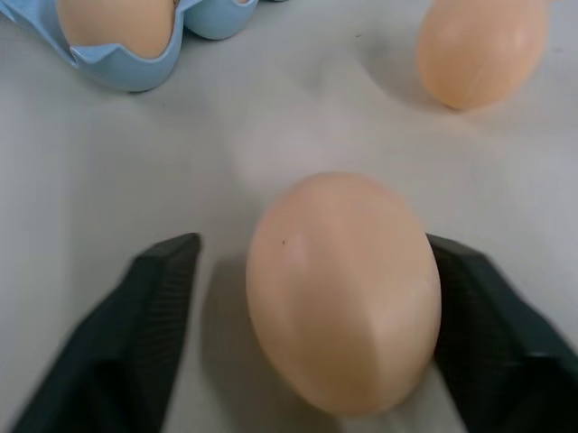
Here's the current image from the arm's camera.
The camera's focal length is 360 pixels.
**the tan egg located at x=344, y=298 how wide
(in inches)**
1.6

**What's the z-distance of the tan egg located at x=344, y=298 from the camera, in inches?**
2.6

